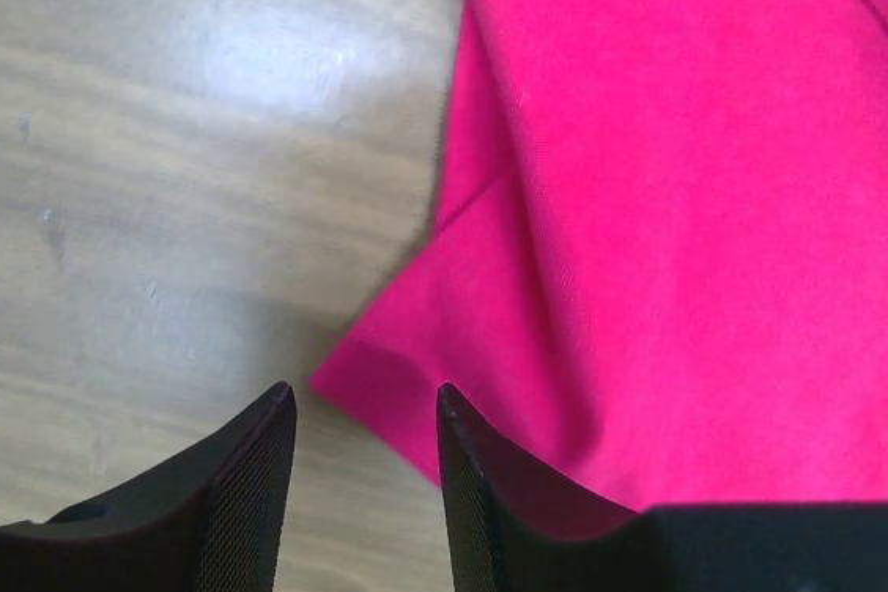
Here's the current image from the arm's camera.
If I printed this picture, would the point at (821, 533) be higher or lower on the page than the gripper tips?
lower

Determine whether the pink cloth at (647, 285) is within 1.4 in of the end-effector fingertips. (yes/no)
no

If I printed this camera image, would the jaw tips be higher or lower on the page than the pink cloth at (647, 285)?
lower

